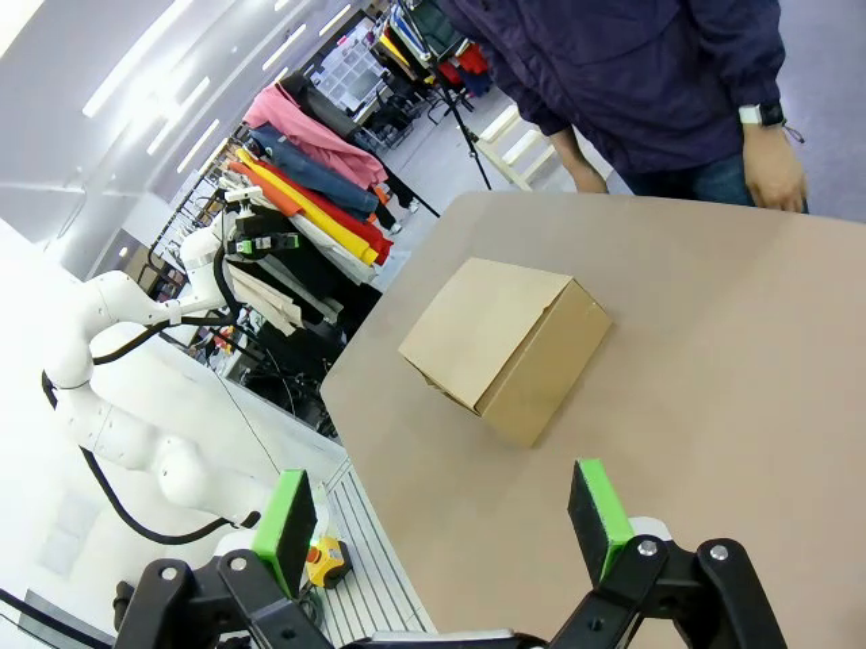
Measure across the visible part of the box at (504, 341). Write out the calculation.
Real size: about 18.2 cm
Edge pixels: (460, 404), (553, 273)
Size in the image = sqrt((553 - 460)^2 + (404 - 273)^2) = 161 px
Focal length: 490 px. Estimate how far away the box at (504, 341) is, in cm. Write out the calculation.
Depth = focal length * real size / size in the image = 490 * 18.2 / 161 = 55.4 cm
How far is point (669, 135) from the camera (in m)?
0.571
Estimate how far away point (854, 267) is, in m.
0.333
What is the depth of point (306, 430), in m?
2.295
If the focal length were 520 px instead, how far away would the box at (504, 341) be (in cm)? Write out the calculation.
Depth = focal length * real size / size in the image = 520 * 18.2 / 161 = 58.8 cm
